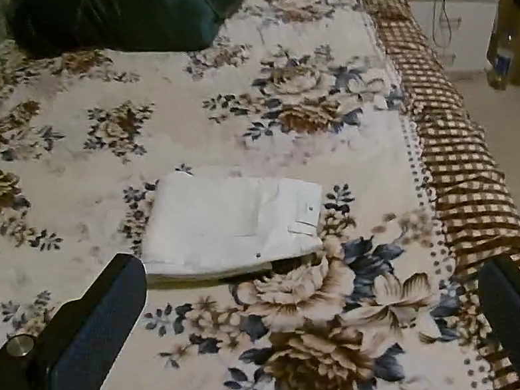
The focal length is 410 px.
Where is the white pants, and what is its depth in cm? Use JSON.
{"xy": [233, 225], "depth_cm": 65.8}
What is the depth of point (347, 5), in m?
1.38
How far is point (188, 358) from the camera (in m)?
0.52
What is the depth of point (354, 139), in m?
0.86
